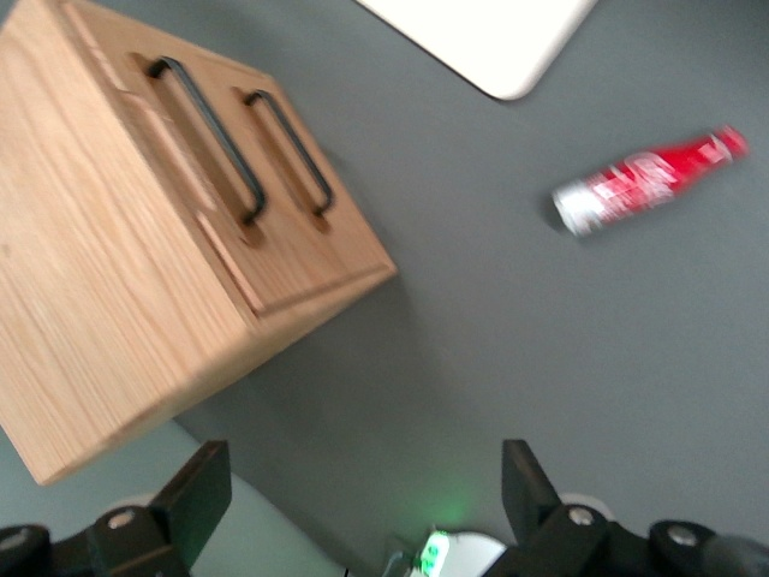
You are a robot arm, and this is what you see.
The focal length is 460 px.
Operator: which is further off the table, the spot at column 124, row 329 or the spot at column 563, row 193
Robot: the spot at column 124, row 329
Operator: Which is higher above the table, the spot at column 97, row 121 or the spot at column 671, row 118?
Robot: the spot at column 97, row 121
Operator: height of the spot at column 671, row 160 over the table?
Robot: 2.0 cm
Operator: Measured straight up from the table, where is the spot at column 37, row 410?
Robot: 35.1 cm
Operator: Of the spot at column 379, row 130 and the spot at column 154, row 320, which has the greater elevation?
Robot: the spot at column 154, row 320
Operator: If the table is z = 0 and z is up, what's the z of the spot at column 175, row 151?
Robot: 30.4 cm
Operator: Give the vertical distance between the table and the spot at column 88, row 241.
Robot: 34.3 cm
